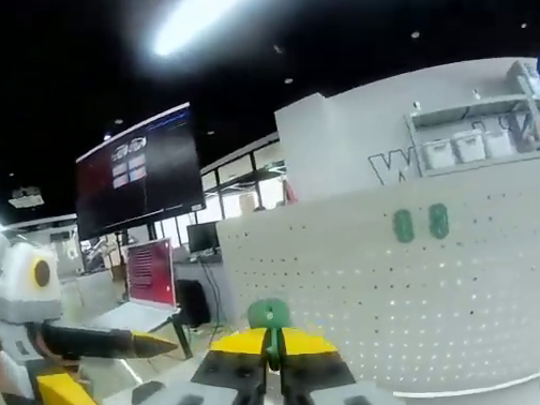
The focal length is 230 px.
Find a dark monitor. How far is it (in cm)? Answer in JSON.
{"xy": [203, 235], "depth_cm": 291.9}
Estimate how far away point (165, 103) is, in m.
2.354
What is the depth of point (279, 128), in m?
3.054
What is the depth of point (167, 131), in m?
0.633
